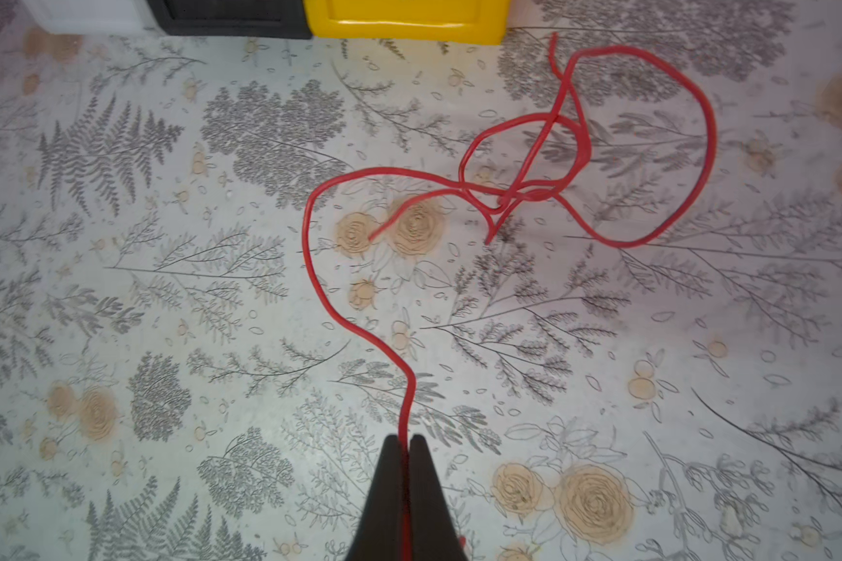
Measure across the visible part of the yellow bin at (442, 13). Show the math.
Physical span ≈ 11.9 cm
Edge pixels: (306, 15), (506, 15)
Apparent span = 506 - 306 = 200 px
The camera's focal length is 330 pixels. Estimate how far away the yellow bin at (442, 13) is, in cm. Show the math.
Distance from the camera = focal length · physical span / apparent span = 330 · 11.9 / 200 = 19.6 cm
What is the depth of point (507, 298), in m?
0.200
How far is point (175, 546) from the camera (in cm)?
23.7
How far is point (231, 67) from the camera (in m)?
0.257
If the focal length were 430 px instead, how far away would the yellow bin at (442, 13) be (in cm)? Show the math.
Distance from the camera = focal length · physical span / apparent span = 430 · 11.9 / 200 = 25.6 cm
